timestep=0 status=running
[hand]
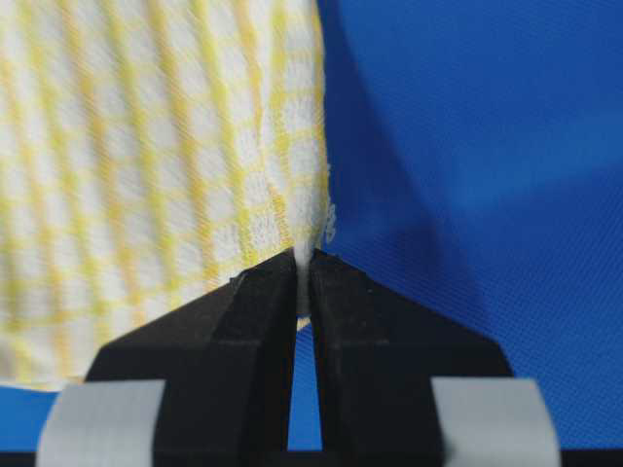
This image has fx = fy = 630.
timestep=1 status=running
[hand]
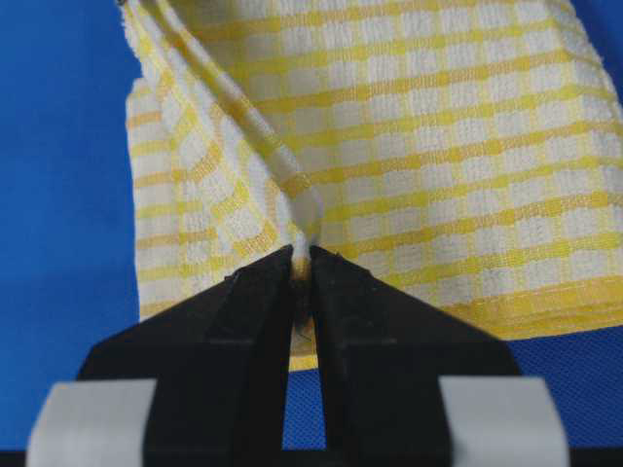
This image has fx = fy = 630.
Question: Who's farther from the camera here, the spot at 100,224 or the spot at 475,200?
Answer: the spot at 100,224

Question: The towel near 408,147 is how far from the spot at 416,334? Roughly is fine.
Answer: 143 mm

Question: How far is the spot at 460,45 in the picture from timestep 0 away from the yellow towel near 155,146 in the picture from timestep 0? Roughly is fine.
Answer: 96 mm

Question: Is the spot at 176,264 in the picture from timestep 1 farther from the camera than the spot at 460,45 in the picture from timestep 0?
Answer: yes

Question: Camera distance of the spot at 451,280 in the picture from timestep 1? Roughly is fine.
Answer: 211 mm

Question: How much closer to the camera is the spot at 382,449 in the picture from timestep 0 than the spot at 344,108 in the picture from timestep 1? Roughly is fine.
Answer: 162 mm

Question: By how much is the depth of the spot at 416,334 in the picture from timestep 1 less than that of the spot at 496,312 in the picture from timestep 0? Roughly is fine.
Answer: 95 mm

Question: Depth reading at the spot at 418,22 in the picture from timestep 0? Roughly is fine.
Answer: 186 mm

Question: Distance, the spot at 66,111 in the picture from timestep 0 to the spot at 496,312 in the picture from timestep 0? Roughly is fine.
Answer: 140 mm

